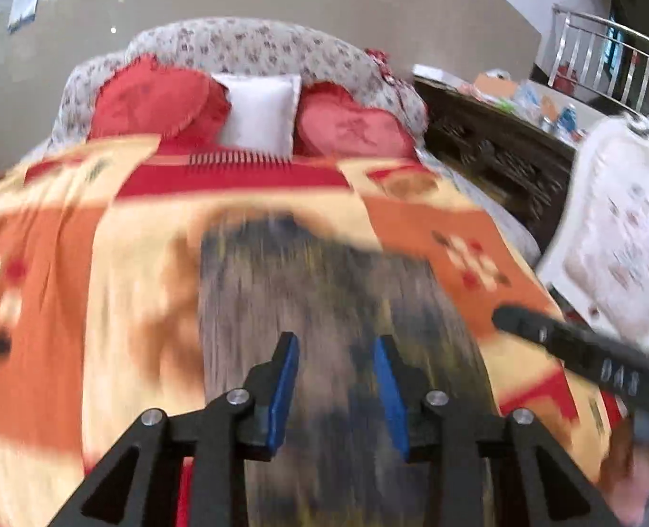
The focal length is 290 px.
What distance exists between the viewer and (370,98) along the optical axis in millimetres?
919

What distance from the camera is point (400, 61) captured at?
1.134 meters

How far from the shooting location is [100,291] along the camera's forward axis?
20.2cm

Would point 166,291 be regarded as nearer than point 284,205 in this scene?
Yes

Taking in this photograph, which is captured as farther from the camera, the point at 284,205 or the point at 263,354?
the point at 284,205

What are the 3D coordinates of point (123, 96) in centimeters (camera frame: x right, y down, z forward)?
(-51.4, -42.3, 51.5)

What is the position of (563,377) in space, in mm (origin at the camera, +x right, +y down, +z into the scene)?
(324, 155, 273)

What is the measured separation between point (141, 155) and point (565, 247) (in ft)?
2.849

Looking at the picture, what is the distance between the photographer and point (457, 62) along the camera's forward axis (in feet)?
3.969

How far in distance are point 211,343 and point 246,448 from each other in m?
0.129

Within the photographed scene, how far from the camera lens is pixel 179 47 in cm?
60.9

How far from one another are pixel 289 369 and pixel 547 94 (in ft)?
6.607

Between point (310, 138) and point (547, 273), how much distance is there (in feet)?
2.432

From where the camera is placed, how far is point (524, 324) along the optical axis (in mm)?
158

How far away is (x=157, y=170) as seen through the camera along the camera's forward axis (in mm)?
342

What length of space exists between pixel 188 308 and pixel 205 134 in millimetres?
504

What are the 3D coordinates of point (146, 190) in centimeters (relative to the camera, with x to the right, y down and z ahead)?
(-21.5, -8.7, 29.5)

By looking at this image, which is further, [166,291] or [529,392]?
[529,392]

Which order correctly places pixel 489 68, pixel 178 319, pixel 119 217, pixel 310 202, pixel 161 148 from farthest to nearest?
pixel 489 68 → pixel 161 148 → pixel 310 202 → pixel 119 217 → pixel 178 319

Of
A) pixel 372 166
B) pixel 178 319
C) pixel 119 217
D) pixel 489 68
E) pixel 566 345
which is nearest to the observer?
pixel 566 345

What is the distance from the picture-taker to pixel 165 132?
21.07 inches

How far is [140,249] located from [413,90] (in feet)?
3.879

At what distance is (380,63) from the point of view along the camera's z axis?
0.915m
